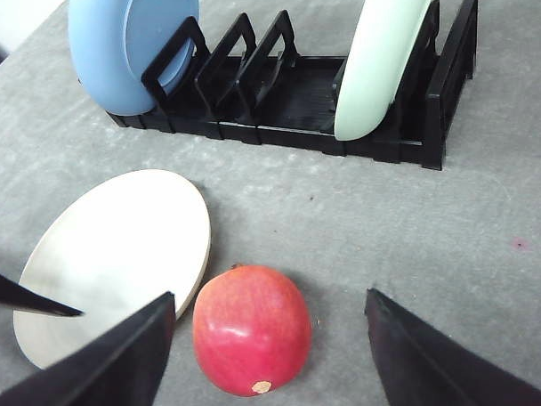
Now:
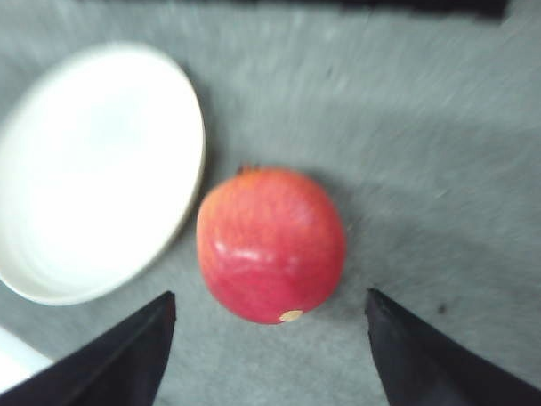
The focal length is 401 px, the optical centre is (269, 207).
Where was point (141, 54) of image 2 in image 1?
[169, 174]
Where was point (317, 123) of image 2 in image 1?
[299, 234]
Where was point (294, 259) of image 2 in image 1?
[266, 335]
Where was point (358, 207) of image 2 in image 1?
[326, 304]
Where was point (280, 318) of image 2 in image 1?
[253, 388]
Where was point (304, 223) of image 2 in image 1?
[276, 307]
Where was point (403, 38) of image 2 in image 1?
[367, 177]
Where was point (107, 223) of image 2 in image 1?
[119, 307]
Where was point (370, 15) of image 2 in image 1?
[344, 159]
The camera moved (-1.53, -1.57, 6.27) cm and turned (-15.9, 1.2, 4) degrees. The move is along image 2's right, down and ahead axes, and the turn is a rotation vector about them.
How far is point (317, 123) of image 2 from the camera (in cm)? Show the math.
In image 1: (299, 234)
Lens distortion: small
Corrected for the turn = (299, 234) rotated by (15.9, -1.2, -4) degrees = (289, 120)
Shift in x = 289 - 317 = -28 px
Pixels from centre = 289 - 269 = 20 px
Depth = (focal length * move right - pixels from centre * move ahead) / shift = (401 * (-1.53) - 20 * 6.27) / (-28) = (-613.53 - 125.4) / (-28) = -738.93 / (-28) = 26.4 cm
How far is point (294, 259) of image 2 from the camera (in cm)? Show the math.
In image 1: (266, 335)
Lens distortion: small
Corrected for the turn = (266, 335) rotated by (15.9, -1.2, -4) degrees = (263, 220)
Shift in y = 220 - 259 = -39 px
Pixels from centre = 220 - 207 = 13 px
Depth = (focal length * move down - pixels from centre * move ahead) / shift = (401 * (-1.57) - 13 * 6.27) / (-39) = (-629.57 - 81.51) / (-39) = -711.08 / (-39) = 18.2 cm
